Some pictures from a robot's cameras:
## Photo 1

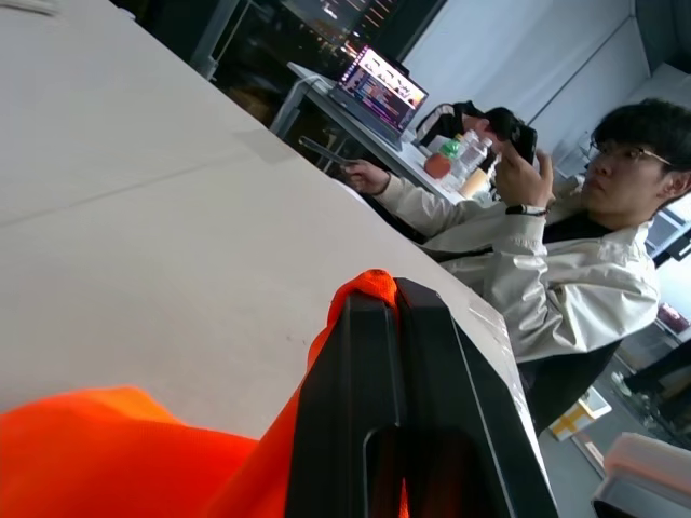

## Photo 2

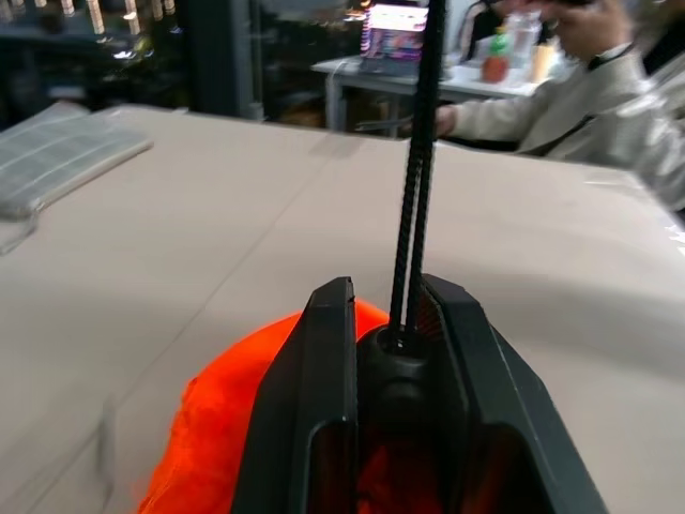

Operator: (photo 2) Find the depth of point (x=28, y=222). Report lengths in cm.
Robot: 36.1
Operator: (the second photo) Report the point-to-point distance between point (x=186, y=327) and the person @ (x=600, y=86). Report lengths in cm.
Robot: 80.2
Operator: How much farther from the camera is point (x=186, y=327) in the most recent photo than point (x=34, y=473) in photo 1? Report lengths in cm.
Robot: 13.0
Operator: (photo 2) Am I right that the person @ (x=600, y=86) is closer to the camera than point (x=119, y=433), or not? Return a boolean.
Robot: False
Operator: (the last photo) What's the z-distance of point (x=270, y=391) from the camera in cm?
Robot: 6.5
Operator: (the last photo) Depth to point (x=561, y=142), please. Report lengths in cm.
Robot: 87.9
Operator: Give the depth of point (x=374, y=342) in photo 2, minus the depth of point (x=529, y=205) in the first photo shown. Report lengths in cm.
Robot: -73.1
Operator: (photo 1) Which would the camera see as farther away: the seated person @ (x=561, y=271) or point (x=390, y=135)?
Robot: point (x=390, y=135)
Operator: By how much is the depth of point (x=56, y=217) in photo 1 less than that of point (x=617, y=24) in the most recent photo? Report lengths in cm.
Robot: 47.7
